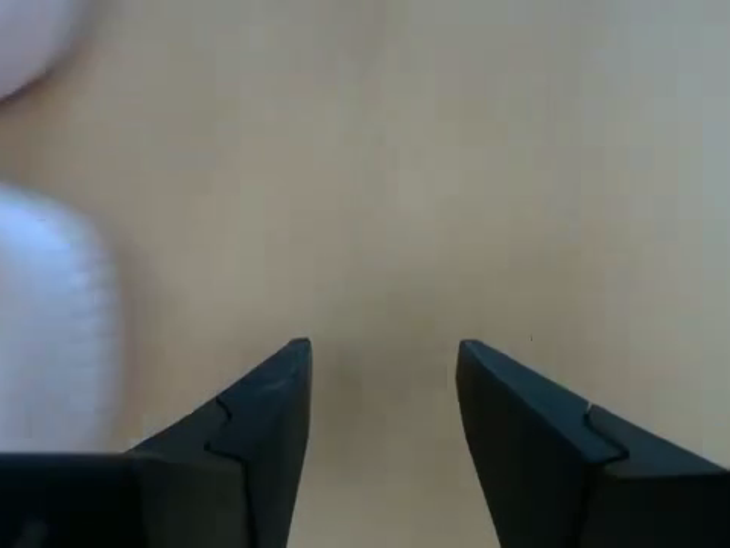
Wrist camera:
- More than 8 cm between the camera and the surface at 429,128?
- Yes
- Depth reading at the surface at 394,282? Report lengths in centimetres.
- About 11.2 cm
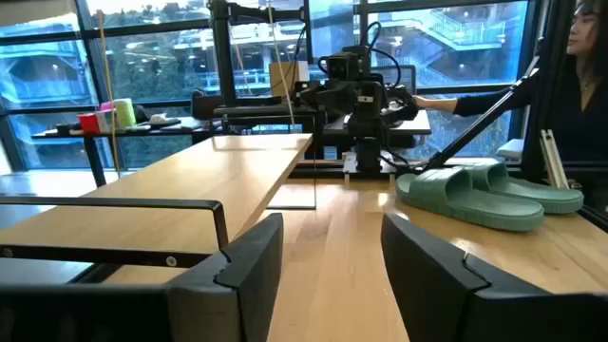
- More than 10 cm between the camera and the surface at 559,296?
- No
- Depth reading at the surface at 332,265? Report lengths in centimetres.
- About 42.7 cm
